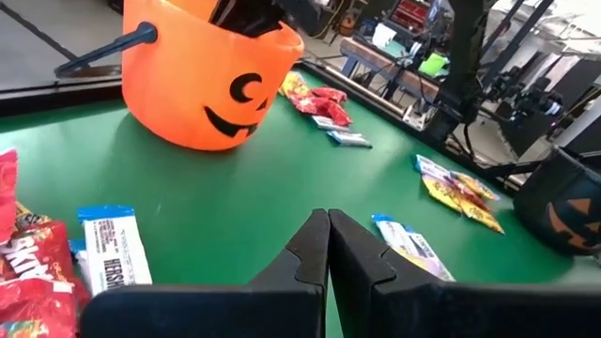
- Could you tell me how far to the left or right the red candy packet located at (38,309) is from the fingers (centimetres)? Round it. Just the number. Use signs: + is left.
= 14
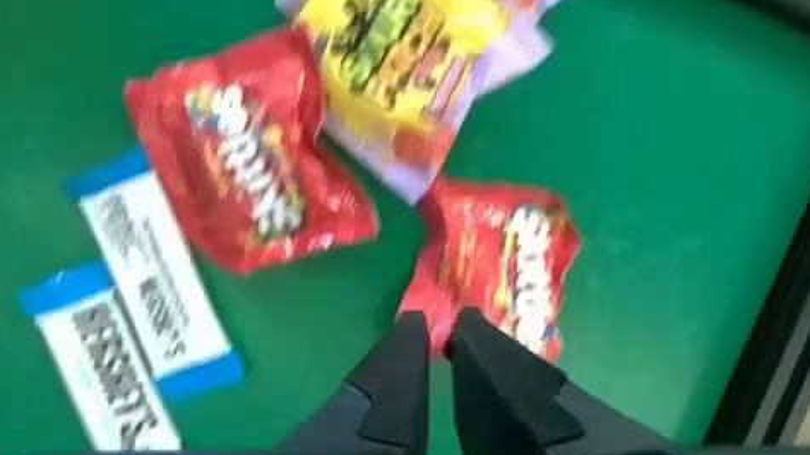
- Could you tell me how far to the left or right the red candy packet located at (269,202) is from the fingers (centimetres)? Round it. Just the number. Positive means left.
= 5
